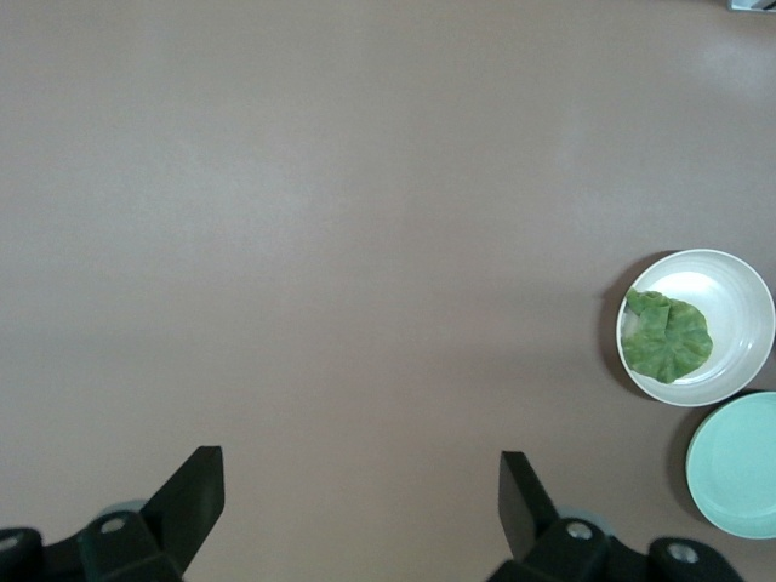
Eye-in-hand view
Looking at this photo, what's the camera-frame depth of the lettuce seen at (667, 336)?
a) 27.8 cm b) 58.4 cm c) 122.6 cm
b

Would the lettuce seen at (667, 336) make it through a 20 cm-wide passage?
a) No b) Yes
b

